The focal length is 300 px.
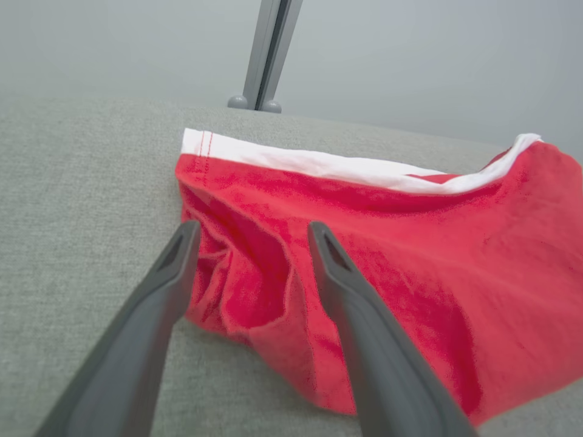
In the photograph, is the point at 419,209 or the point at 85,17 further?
the point at 85,17

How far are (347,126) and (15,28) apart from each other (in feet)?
1.725

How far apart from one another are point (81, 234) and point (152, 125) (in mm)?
116

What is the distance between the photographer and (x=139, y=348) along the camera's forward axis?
0.060 meters

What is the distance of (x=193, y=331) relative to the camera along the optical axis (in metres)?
0.122

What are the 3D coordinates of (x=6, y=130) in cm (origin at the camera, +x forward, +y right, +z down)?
(17.5, -19.0, -5.9)

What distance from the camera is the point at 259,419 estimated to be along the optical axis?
0.110 metres

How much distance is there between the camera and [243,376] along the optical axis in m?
0.118

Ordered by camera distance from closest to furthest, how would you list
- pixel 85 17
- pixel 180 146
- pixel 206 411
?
1. pixel 206 411
2. pixel 180 146
3. pixel 85 17

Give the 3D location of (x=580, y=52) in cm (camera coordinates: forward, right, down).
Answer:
(62.2, 59.6, -34.3)

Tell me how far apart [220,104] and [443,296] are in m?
0.534

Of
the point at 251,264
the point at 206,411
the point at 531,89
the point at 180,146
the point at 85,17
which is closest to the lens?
the point at 206,411

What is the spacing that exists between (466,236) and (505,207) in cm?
4.4

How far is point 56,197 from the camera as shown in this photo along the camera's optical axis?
14.7 cm

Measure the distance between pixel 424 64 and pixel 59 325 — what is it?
681 millimetres

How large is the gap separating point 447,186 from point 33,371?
0.229 metres

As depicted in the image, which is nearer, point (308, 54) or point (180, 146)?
point (180, 146)

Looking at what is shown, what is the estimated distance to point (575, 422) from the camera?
0.148 metres

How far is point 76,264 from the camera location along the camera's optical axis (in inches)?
4.98

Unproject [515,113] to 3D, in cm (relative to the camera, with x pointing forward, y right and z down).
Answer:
(71.5, 51.7, -24.3)

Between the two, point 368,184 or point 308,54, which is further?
point 308,54

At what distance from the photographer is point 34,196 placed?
0.472 ft

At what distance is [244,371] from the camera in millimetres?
119
